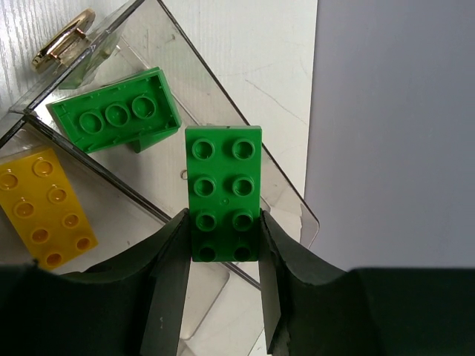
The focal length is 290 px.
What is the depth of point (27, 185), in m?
0.145
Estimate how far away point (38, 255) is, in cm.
15.4
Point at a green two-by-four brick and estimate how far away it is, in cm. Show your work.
Location: (223, 182)
Edge pixels: (223, 126), (223, 262)
Size in pixels = 262 − 126 = 136 px
Real size ≈ 6.4 cm
Distance = focal length × real size ÷ size in pixels = 290 × 6.4 ÷ 136 = 13.6 cm
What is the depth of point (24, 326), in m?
0.035
